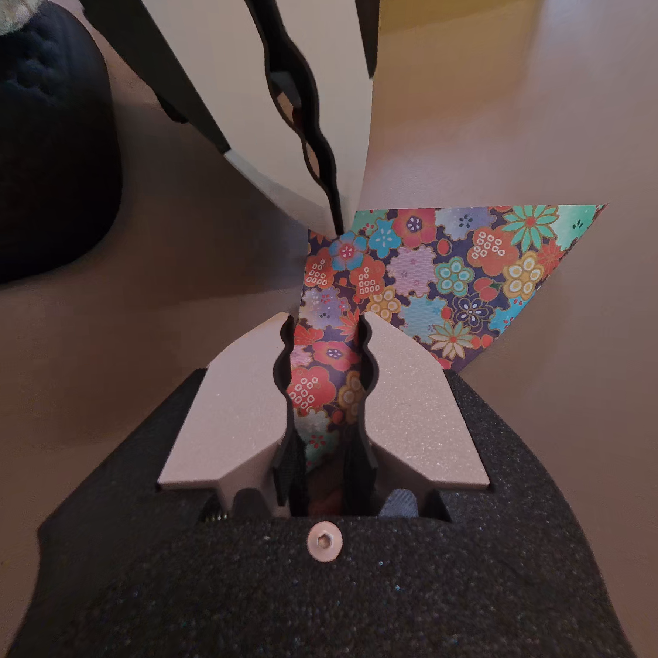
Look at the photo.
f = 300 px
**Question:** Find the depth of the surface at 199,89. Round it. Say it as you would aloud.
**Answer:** ten centimetres

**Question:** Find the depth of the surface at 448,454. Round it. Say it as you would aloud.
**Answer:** seven centimetres

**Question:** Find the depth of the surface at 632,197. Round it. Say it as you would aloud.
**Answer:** seventeen centimetres

